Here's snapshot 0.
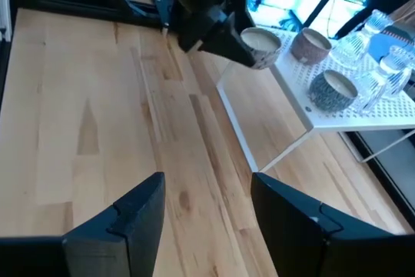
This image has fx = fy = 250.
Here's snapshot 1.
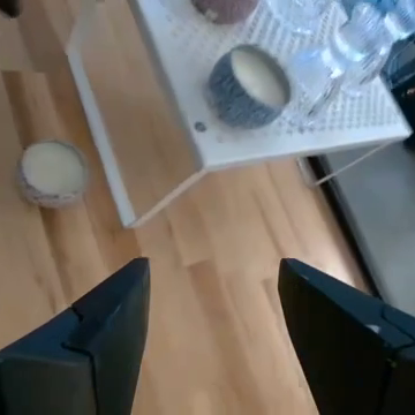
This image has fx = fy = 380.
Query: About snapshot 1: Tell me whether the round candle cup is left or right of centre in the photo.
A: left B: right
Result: A
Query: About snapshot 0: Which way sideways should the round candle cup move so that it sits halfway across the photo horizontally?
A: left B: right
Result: A
